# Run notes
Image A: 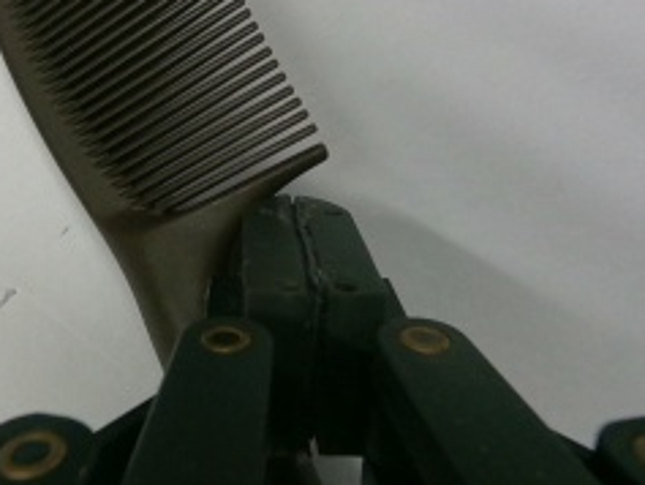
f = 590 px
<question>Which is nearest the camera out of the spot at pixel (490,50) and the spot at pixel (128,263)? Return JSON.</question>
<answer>{"answer": "spot at pixel (128,263)"}</answer>
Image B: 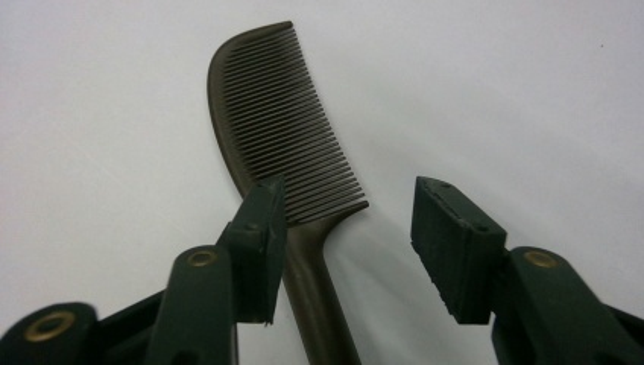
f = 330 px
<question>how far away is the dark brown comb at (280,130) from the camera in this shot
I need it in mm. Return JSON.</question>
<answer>{"answer_mm": 155}</answer>
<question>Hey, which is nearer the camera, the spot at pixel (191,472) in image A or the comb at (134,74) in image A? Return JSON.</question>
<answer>{"answer": "spot at pixel (191,472) in image A"}</answer>
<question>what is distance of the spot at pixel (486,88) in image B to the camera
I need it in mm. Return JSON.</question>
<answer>{"answer_mm": 155}</answer>
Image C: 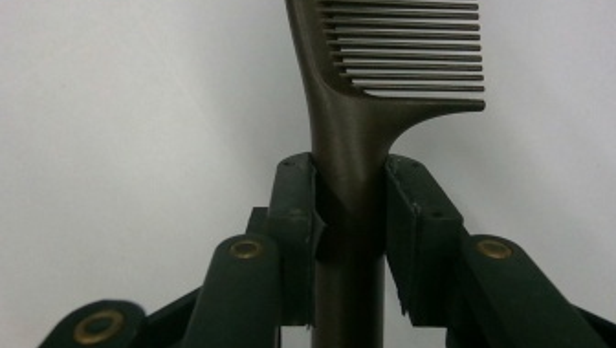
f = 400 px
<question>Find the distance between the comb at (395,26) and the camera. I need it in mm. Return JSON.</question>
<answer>{"answer_mm": 85}</answer>
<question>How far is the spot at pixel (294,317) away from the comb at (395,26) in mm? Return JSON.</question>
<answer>{"answer_mm": 63}</answer>
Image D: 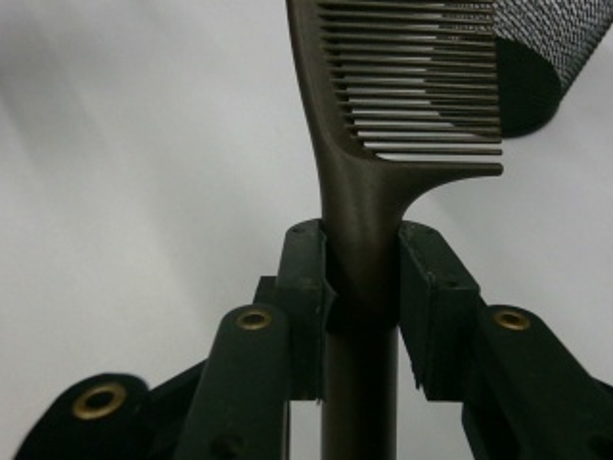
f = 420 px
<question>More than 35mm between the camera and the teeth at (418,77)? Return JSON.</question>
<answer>{"answer": true}</answer>
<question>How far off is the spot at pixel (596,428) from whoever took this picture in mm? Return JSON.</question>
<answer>{"answer_mm": 46}</answer>
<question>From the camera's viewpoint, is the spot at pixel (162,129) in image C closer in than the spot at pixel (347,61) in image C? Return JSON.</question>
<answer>{"answer": false}</answer>
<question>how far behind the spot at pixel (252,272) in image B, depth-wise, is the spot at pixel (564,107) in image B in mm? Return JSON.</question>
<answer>{"answer_mm": 80}</answer>
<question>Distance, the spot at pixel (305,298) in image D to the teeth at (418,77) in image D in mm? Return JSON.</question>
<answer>{"answer_mm": 49}</answer>
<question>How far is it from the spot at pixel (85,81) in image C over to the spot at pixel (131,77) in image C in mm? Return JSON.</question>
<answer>{"answer_mm": 19}</answer>
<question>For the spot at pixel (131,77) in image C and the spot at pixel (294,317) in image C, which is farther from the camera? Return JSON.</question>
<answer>{"answer": "spot at pixel (131,77) in image C"}</answer>
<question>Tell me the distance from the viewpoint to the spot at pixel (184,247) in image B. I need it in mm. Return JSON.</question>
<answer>{"answer_mm": 148}</answer>
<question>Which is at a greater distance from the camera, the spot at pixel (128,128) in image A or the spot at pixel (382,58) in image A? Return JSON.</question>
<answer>{"answer": "spot at pixel (382,58) in image A"}</answer>
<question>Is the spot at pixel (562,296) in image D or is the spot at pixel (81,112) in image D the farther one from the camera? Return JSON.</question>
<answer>{"answer": "spot at pixel (81,112) in image D"}</answer>
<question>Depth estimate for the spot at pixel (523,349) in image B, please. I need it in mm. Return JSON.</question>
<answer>{"answer_mm": 61}</answer>
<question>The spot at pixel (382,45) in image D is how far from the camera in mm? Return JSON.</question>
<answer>{"answer_mm": 83}</answer>
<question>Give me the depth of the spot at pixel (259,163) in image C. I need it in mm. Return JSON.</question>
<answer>{"answer_mm": 157}</answer>
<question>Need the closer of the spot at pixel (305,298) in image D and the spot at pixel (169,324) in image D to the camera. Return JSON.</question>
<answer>{"answer": "spot at pixel (305,298) in image D"}</answer>
